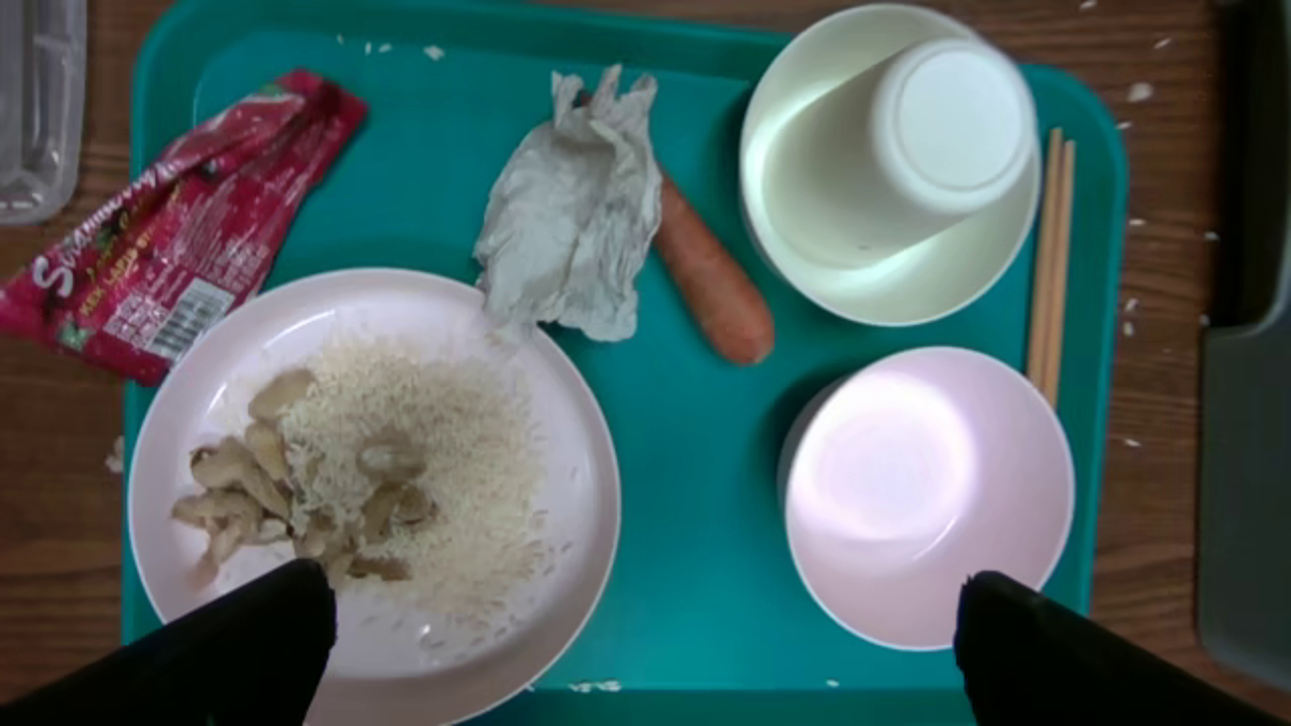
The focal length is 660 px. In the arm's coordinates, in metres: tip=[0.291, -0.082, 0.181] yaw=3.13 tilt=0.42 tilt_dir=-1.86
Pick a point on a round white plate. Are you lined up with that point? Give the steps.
Round white plate: pixel (396, 682)
Where the gripper would land: (593, 427)
Error right in the image ≈ -0.081 m
Error up in the image ≈ -0.107 m
Image right, in the arm's axes = (cos(yaw), sin(yaw)) = (cos(3.13), sin(3.13)) = (-1.000, 0.012)
Image up, in the arm's axes = (-sin(yaw), cos(yaw)) = (-0.012, -1.000)
Move = error right × image right + error up × image up = -0.081 × (-1.000, 0.012) + (-0.107) × (-0.012, -1.000) = (0.082, 0.106) m
Goal = tip + move = (0.291, -0.082) + (0.082, 0.106) = (0.373, 0.024) m
Distance to move = √(0.082² + 0.106²) = 0.134 m
Lined up (within 0.02 m)? 0.134 ≥ 0.02, so no
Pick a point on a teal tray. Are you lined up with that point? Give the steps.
Teal tray: pixel (711, 634)
Where the gripper would land: (593, 427)
Error right in the image ≈ 0.054 m
Error up in the image ≈ -0.097 m
Image right, in the arm's axes = (cos(yaw), sin(yaw)) = (cos(3.13), sin(3.13)) = (-1.000, 0.012)
Image up, in the arm's axes = (-sin(yaw), cos(yaw)) = (-0.012, -1.000)
Move = error right × image right + error up × image up = 0.054 × (-1.000, 0.012) + (-0.097) × (-0.012, -1.000) = (-0.053, 0.098) m
Goal = tip + move = (0.291, -0.082) + (-0.053, 0.098) = (0.238, 0.016) m
Distance to move = √((-0.053)² + 0.098²) = 0.111 m
Lined up (within 0.02 m)? 0.111 ≥ 0.02, so no
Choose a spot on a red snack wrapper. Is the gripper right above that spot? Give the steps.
Red snack wrapper: pixel (164, 261)
Where the gripper would land: (593, 427)
Error right in the image ≈ -0.157 m
Error up in the image ≈ 0.063 m
Image right, in the arm's axes = (cos(yaw), sin(yaw)) = (cos(3.13), sin(3.13)) = (-1.000, 0.012)
Image up, in the arm's axes = (-sin(yaw), cos(yaw)) = (-0.012, -1.000)
Move = error right × image right + error up × image up = -0.157 × (-1.000, 0.012) + 0.063 × (-0.012, -1.000) = (0.156, -0.065) m
Goal = tip + move = (0.291, -0.082) + (0.156, -0.065) = (0.447, -0.147) m
Distance to move = √(0.156² + (-0.065)²) = 0.169 m
Lined up (within 0.02 m)? 0.169 ≥ 0.02, so no
